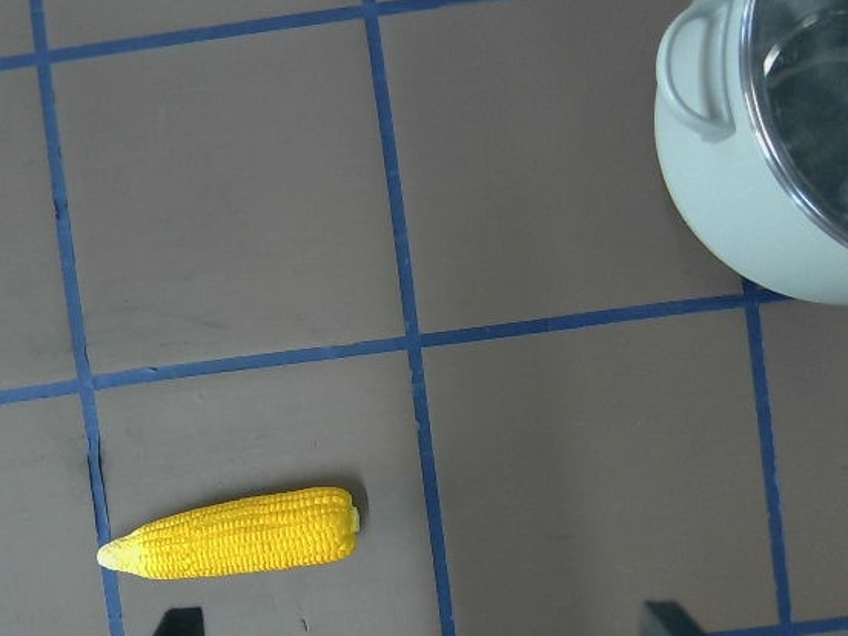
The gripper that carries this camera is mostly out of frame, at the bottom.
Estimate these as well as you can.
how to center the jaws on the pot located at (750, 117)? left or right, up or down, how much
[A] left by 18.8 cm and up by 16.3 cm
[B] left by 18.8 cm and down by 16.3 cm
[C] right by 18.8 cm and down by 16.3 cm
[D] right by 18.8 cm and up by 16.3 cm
[D] right by 18.8 cm and up by 16.3 cm
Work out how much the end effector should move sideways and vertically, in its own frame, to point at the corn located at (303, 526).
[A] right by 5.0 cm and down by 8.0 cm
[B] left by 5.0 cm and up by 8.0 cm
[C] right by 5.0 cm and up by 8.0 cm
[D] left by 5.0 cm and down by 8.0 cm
[D] left by 5.0 cm and down by 8.0 cm
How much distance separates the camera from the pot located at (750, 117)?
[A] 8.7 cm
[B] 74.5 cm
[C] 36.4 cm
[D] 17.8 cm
[C] 36.4 cm
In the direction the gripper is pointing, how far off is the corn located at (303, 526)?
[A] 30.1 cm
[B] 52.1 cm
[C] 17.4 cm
[A] 30.1 cm
